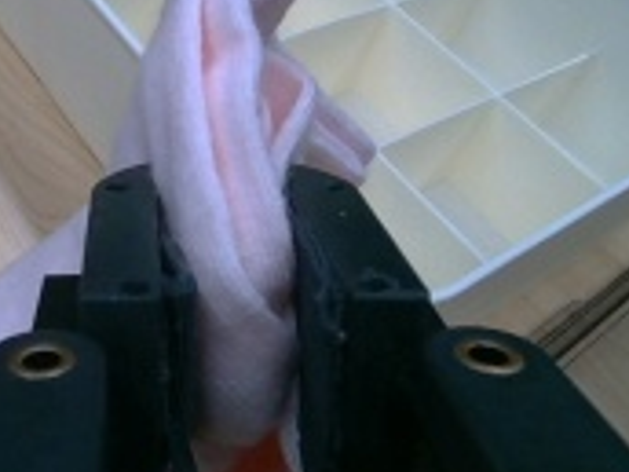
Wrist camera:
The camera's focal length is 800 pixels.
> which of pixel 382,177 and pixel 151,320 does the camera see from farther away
Pixel 382,177
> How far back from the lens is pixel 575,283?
32.5 centimetres
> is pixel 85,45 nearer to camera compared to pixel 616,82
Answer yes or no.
Yes
